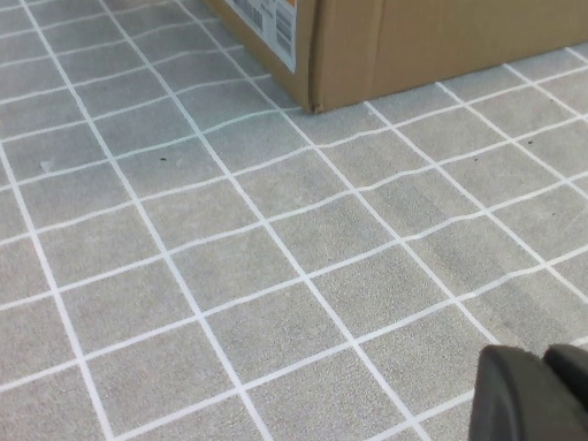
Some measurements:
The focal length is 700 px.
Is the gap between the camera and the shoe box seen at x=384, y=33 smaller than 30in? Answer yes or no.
Yes.
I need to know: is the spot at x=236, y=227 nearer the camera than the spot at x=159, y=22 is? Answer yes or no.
Yes.
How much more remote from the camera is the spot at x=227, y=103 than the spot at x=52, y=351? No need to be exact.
Approximately 5in.
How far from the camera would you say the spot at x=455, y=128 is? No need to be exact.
Approximately 15in.
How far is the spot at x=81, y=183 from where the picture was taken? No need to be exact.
Approximately 14in.
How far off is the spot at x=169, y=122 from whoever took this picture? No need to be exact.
Approximately 15in.
